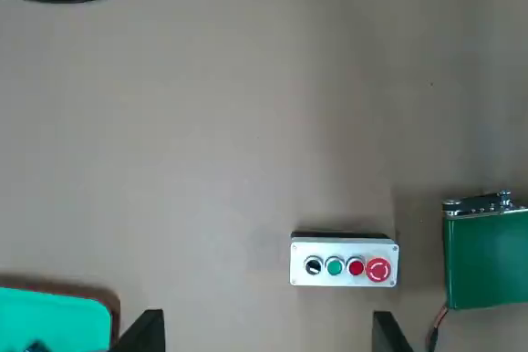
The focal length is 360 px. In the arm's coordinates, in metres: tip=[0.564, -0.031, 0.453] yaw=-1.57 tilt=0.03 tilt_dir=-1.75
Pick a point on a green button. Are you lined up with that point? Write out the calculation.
Green button: pixel (336, 267)
Where the gripper would land: (281, 196)
Offset right in the picture ≈ 0.084 m
Offset up in the picture ≈ -0.102 m
Picture right, in the arm's axes = (cos(yaw), sin(yaw)) = (cos(-1.57), sin(-1.57)) = (0.001, -1.000)
Picture up, in the arm's axes = (-sin(yaw), cos(yaw)) = (1.000, 0.001)
Move = offset right × picture right + offset up × picture up = 0.084 × (0.001, -1.000) + (-0.102) × (1.000, 0.001) = (-0.102, -0.084) m
New position = tip + move = (0.564, -0.031) + (-0.102, -0.084) = (0.462, -0.115) m
Distance to move = √((-0.102)² + (-0.084)²) = 0.132 m
Lined up (within 0.02 m)? 0.132 ≥ 0.02, so no
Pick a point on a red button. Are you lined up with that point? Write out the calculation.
Red button: pixel (377, 267)
Where the gripper would land: (281, 196)
Offset right in the picture ≈ 0.147 m
Offset up in the picture ≈ -0.100 m
Picture right, in the arm's axes = (cos(yaw), sin(yaw)) = (cos(-1.57), sin(-1.57)) = (0.001, -1.000)
Picture up, in the arm's axes = (-sin(yaw), cos(yaw)) = (1.000, 0.001)
Move = offset right × picture right + offset up × picture up = 0.147 × (0.001, -1.000) + (-0.100) × (1.000, 0.001) = (-0.100, -0.147) m
New position = tip + move = (0.564, -0.031) + (-0.100, -0.147) = (0.464, -0.178) m
Distance to move = √((-0.100)² + (-0.147)²) = 0.178 m
Lined up (within 0.02 m)? 0.178 ≥ 0.02, so no
